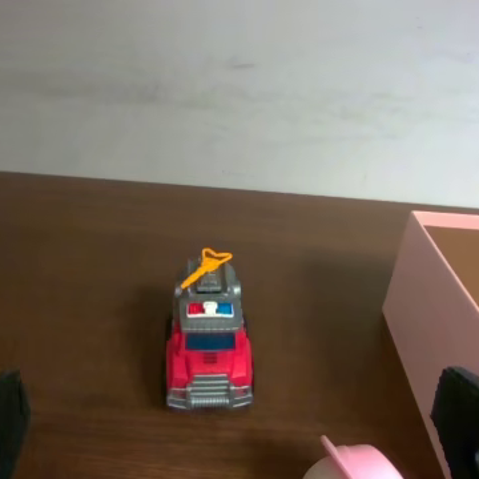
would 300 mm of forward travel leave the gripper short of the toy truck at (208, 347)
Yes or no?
No
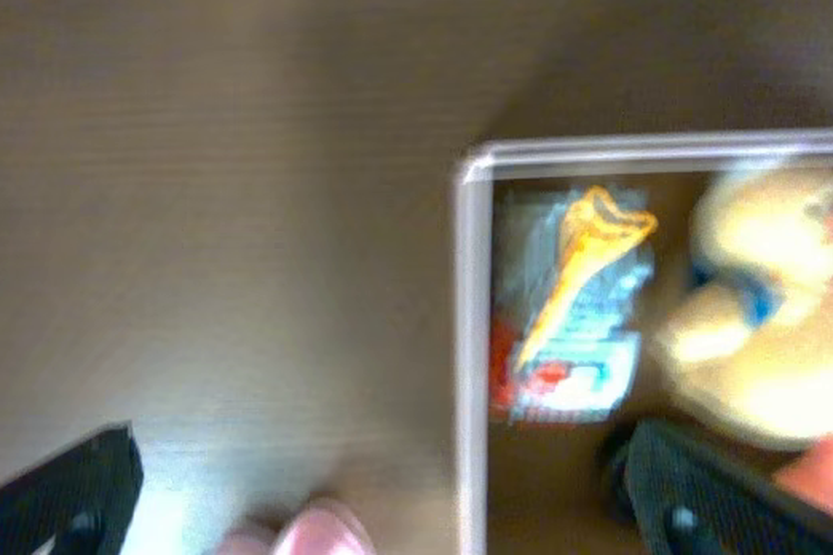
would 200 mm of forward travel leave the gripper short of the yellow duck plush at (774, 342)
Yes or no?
No
